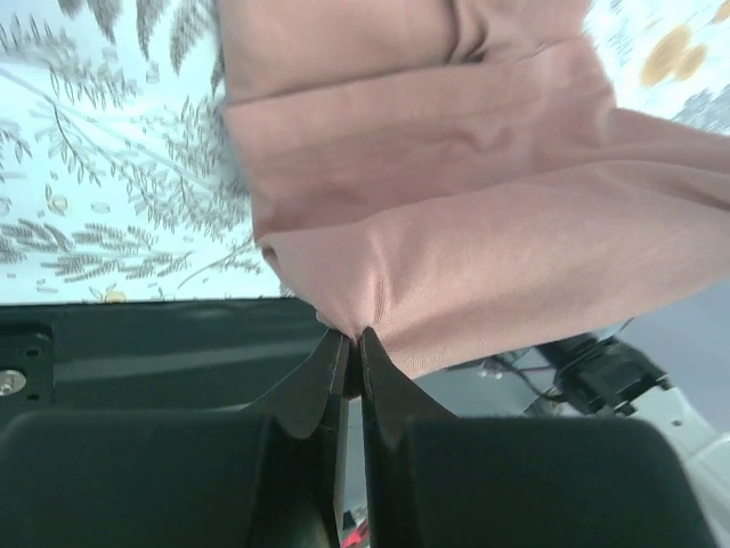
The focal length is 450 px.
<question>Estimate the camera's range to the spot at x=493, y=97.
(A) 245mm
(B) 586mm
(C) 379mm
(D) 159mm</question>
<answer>A</answer>
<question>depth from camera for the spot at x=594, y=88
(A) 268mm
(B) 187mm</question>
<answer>A</answer>
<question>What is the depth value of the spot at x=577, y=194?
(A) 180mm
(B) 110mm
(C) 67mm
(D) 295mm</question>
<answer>A</answer>
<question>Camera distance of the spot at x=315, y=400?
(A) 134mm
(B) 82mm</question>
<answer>B</answer>
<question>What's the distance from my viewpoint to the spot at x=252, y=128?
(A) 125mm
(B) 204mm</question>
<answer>B</answer>
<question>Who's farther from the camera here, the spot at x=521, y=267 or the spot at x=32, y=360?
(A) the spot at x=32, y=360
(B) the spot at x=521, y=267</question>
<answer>A</answer>
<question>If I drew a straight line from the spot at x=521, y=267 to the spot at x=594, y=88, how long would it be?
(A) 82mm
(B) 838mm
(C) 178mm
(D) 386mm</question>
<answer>C</answer>
